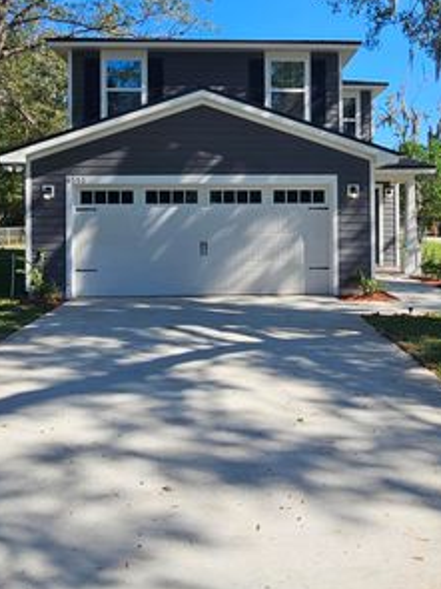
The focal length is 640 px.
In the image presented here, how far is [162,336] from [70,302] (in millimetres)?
3965

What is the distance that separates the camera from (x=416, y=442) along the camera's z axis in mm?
4610

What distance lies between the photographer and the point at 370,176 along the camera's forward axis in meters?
12.5

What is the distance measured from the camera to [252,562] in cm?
321

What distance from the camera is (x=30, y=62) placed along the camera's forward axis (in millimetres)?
24528

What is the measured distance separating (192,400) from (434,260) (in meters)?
12.7

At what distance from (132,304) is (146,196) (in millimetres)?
2338

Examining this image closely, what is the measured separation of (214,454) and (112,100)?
12.0 meters

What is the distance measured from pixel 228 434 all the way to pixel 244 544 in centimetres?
152

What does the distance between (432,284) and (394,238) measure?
493 cm

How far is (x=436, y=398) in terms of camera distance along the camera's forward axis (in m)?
5.60

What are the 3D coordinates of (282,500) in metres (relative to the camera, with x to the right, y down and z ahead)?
(0.36, 1.15, 3.83)

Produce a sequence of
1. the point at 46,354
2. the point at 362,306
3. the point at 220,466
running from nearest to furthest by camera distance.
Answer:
the point at 220,466
the point at 46,354
the point at 362,306

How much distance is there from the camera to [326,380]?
20.5ft

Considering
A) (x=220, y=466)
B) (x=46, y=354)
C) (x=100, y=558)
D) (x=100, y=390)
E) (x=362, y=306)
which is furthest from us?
(x=362, y=306)

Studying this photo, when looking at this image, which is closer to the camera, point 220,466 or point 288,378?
point 220,466

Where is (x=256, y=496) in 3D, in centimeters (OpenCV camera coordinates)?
(21, 114, 388)

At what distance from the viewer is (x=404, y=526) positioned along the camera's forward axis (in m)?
3.50

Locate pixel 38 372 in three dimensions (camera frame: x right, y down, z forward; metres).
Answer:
(-1.81, 0.74, 6.64)

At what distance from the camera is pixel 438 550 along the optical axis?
326 centimetres

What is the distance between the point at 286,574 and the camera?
10.2 ft

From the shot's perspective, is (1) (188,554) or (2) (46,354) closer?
(1) (188,554)

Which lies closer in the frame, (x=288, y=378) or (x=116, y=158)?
(x=288, y=378)
